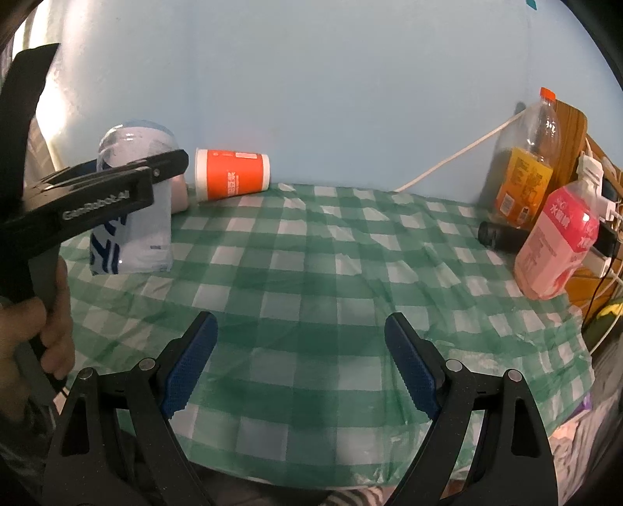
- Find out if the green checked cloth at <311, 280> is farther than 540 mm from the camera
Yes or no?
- No
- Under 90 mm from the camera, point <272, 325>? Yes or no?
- No
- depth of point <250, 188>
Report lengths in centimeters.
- Around 35 cm
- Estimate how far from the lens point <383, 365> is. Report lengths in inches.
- Around 7 in
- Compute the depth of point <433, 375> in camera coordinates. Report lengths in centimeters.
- Around 7 cm
